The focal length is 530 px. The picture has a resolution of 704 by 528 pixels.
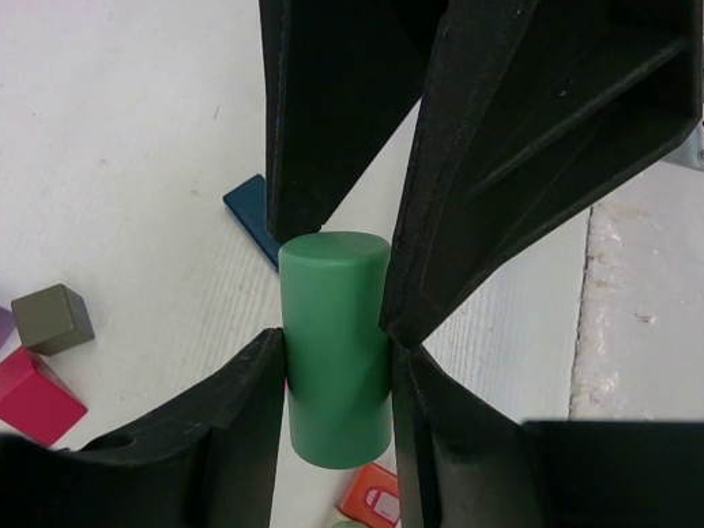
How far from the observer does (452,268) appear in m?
0.111

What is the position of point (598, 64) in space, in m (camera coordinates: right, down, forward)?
(0.047, -0.038, 0.102)

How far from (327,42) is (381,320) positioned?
0.222 feet

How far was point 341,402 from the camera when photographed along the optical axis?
135 millimetres

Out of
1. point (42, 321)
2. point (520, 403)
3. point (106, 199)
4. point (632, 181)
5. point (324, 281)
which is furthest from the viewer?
point (632, 181)

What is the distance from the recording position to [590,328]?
0.338 metres

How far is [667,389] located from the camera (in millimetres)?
326

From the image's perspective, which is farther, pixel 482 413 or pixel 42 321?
pixel 42 321

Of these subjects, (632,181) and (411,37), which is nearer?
(411,37)

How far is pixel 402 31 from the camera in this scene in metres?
0.142

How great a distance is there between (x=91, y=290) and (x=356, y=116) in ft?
0.822

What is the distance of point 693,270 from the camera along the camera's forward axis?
357mm

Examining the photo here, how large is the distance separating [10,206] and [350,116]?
29.6 centimetres

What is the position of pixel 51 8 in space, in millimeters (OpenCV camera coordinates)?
(-220, -186, 395)

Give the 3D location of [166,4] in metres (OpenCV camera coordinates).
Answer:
(-0.139, -0.194, 0.404)

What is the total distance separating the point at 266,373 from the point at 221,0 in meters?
0.374

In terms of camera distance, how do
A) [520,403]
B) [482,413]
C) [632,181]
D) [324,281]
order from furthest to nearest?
[632,181]
[520,403]
[324,281]
[482,413]

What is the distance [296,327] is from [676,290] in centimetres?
31.8

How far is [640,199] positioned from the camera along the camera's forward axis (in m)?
0.371

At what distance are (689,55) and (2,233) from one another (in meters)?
0.370

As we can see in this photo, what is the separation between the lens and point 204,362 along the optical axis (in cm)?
31.7

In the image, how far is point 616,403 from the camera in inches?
12.62

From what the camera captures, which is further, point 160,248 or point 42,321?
point 160,248
